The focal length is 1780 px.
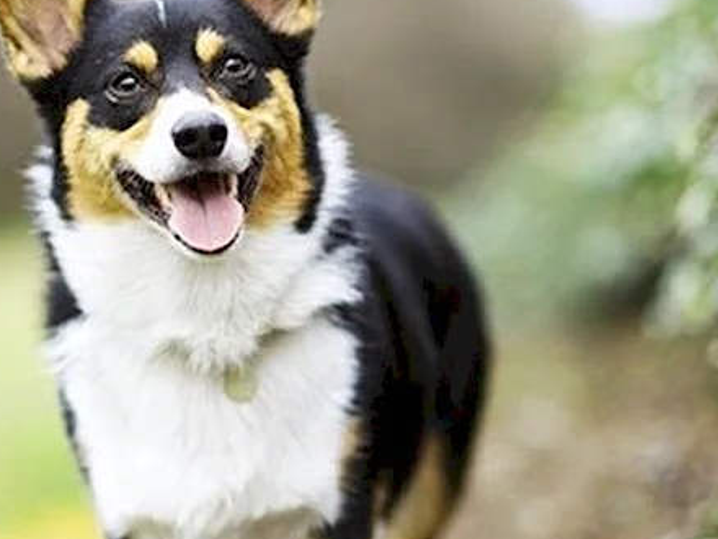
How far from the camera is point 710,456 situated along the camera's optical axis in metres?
5.59

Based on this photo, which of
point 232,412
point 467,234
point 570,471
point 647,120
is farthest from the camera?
point 467,234

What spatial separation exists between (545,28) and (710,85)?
1419 centimetres

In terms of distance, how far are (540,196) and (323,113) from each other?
4.50 meters

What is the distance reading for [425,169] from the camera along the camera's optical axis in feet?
58.8

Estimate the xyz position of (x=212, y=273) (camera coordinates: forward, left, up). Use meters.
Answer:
(3.35, 0.27, -0.01)

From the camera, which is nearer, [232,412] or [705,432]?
[232,412]

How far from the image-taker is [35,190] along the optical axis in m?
3.55

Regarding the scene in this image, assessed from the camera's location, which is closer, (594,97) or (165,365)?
(165,365)

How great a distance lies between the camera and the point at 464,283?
444cm

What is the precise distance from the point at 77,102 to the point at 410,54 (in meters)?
15.2

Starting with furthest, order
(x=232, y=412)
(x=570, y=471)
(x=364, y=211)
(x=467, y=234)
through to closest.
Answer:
(x=467, y=234) > (x=570, y=471) > (x=364, y=211) > (x=232, y=412)

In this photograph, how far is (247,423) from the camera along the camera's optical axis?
3.32 m

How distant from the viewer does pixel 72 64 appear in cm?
345

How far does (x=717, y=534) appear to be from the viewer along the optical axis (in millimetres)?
4653

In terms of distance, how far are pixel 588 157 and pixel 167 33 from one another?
3286 mm

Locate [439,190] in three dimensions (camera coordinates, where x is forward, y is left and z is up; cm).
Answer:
(1752, -80, 78)

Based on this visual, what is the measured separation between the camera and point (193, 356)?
3352 mm

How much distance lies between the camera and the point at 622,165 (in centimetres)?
559

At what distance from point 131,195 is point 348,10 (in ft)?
51.2

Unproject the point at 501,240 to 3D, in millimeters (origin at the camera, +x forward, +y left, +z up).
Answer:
(8569, -689, 137)

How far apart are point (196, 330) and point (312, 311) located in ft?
0.73

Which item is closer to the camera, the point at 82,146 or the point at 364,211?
the point at 82,146
